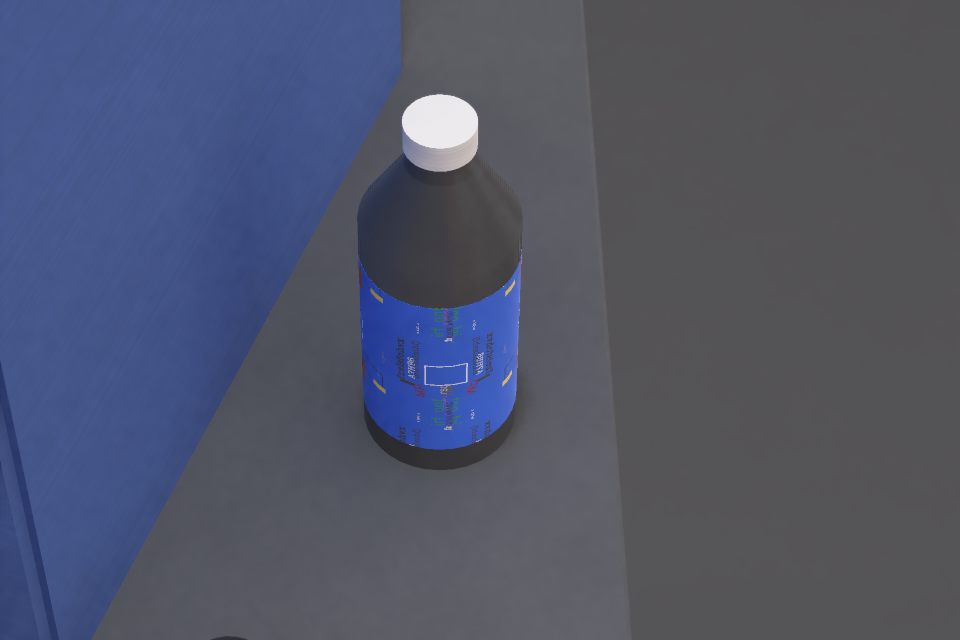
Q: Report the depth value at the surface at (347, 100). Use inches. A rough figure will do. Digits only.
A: 46
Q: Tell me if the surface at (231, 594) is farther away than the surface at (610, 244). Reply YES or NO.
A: NO
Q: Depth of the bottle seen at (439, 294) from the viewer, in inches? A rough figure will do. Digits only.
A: 40
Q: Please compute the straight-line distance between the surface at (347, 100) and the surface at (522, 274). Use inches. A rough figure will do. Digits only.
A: 5
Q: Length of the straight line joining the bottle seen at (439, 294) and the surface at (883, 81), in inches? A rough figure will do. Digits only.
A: 58
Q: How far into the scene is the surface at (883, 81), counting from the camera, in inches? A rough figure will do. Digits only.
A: 95
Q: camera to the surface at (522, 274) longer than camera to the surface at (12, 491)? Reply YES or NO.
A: YES
